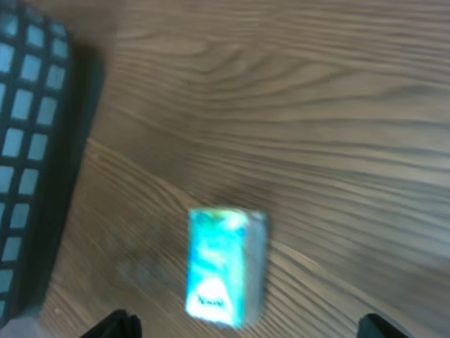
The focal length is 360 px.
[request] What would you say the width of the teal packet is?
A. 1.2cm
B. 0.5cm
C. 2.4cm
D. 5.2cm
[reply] D
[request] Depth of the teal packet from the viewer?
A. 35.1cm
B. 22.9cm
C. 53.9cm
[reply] B
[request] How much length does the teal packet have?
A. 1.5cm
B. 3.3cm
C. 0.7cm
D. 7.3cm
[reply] D
